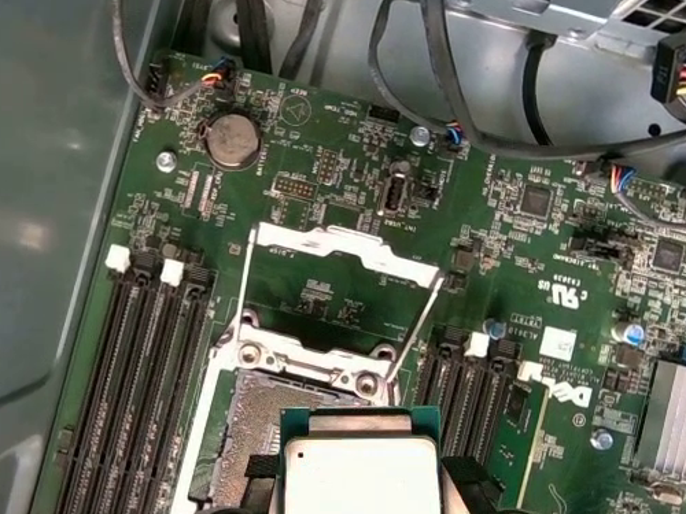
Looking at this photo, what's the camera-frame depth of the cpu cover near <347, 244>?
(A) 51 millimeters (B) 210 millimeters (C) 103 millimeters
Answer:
B
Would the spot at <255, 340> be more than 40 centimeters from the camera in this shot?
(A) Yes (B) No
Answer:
B
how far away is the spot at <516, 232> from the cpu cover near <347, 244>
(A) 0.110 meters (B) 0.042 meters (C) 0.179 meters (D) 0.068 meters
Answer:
D
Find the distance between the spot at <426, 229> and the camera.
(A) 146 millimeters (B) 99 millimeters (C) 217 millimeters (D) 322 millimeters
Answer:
C
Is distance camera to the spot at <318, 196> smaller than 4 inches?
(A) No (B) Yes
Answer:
A
